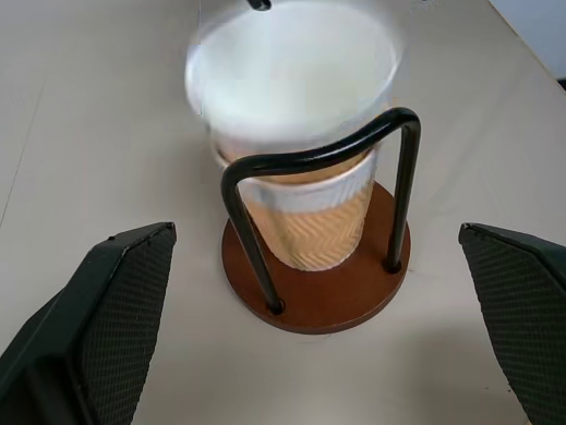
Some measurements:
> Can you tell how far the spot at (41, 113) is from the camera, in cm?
Its depth is about 35.4 cm.
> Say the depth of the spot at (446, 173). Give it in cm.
Approximately 27.4 cm.
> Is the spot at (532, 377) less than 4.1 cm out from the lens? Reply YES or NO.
NO.
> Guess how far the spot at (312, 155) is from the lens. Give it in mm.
Depth: 123 mm.
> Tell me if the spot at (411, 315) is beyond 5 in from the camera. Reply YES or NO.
YES.
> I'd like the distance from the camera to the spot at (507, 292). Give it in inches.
That's 3.4 in.
